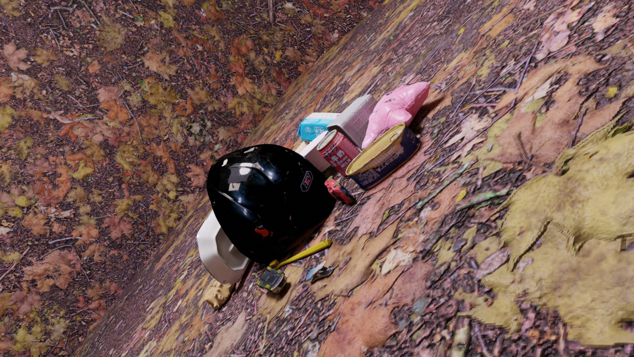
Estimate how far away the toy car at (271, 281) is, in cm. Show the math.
Edge pixels: (280, 269), (266, 289)
True size: about 4.5 cm
Size in pixels = sqrt((280 - 266)^2 + (289 - 269)^2) = 24 px
Focal length: about 450 px
Depth = focal length * true size / size in pixels = 450 * 4.5 / 24 = 84.4 cm
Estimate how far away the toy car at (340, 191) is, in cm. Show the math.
Edge pixels: (326, 179), (353, 204)
True size: about 7.2 cm
Size in pixels = sqrt((353 - 326)^2 + (204 - 179)^2) = 37 px
Depth = focal length * true size / size in pixels = 450 * 7.2 / 37 = 87.6 cm
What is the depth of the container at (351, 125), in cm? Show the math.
Edge pixels: (370, 94), (344, 136)
True size: about 11.7 cm
Size in pixels = sqrt((370 - 344)^2 + (136 - 94)^2) = 49 px
Depth = focal length * true size / size in pixels = 450 * 11.7 / 49 = 107.4 cm
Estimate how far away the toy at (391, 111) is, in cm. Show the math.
Edge pixels: (362, 149), (429, 82)
True size: about 19.8 cm
Size in pixels = sqrt((429 - 362)^2 + (149 - 82)^2) = 95 px
Depth = focal length * true size / size in pixels = 450 * 19.8 / 95 = 93.8 cm
